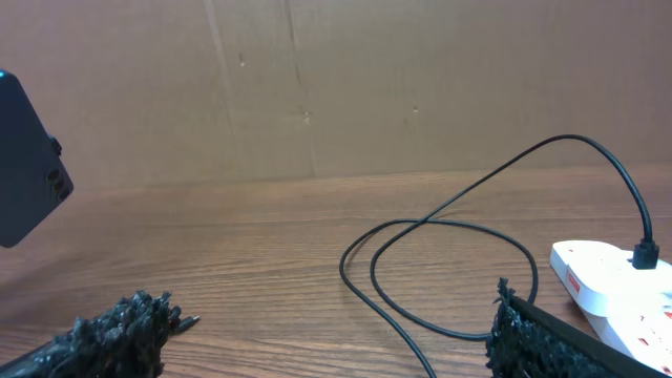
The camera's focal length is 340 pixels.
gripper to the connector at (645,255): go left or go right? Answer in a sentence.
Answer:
To grasp the connector at (645,255), the jaws have to slide right.
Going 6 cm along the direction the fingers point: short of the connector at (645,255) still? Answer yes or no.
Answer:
Yes
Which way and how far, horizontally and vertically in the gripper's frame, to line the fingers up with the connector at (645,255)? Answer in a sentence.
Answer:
In the tool frame, pointing the fingers straight at the connector at (645,255) calls for a shift of 23.8 cm right and 8.4 cm down.
